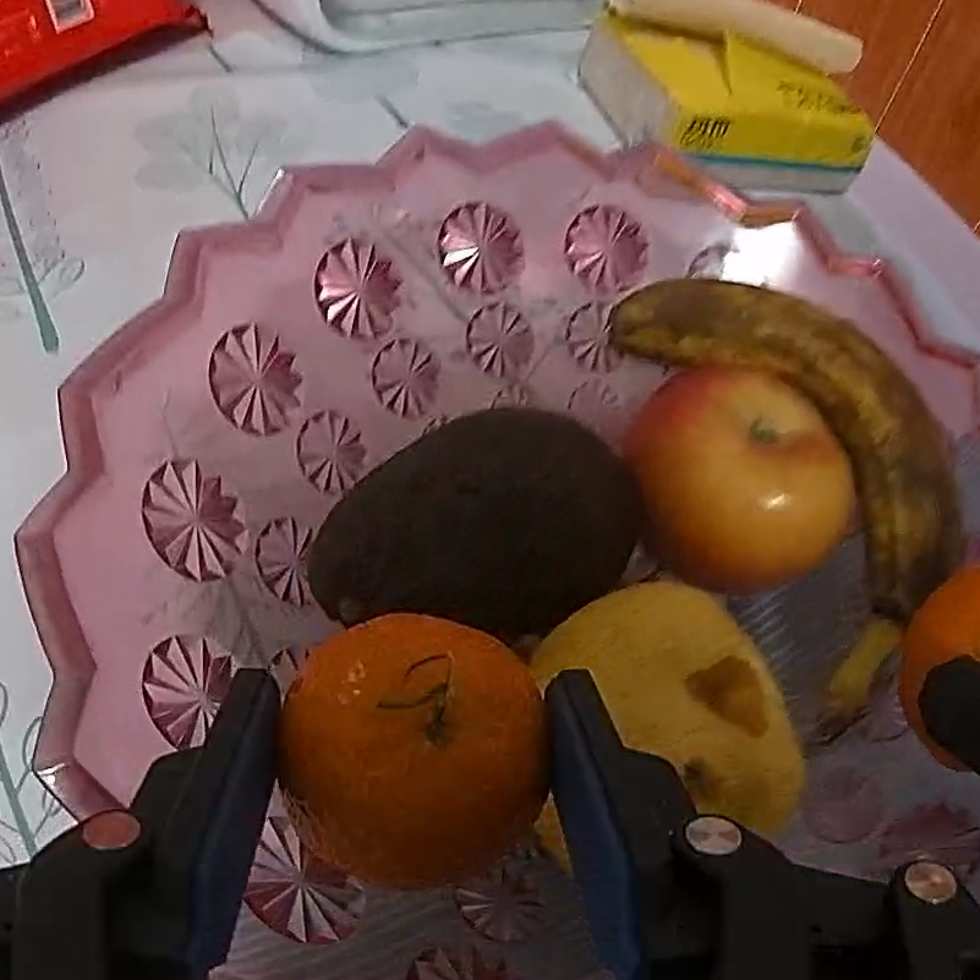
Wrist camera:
Measured across, the orange at (408, 734) comes to 4cm.
The orange at (408, 734) lies at a distance from the yellow pear at (694, 696) of about 7cm.
Out of the yellow pear at (694, 696) and the brown banana at (870, 404), closest to the camera is the yellow pear.
From the brown banana at (870, 404) to the red apple at (742, 470) it is 5cm.
